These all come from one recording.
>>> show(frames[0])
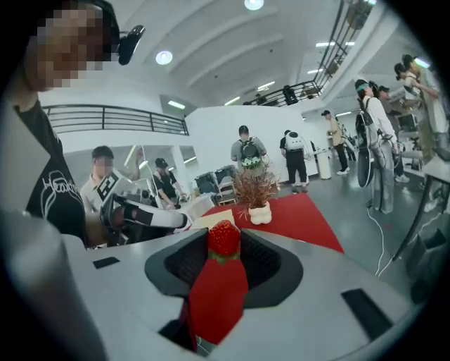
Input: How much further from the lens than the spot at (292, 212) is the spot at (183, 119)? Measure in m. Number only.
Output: 3.70
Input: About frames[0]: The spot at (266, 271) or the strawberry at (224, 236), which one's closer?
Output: spot at (266, 271)
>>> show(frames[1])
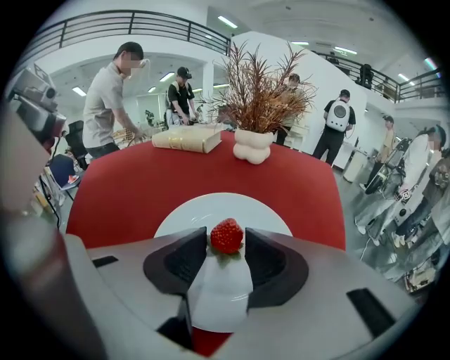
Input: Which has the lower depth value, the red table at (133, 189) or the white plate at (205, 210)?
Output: white plate
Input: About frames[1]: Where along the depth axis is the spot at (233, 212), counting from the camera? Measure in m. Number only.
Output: 0.13
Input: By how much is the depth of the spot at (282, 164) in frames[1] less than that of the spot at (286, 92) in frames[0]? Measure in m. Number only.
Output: 3.13
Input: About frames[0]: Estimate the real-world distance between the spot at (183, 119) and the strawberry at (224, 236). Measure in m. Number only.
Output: 5.16
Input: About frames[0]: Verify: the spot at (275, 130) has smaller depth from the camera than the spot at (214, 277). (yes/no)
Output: no
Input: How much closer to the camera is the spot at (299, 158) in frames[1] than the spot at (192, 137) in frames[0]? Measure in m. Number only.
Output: 3.66
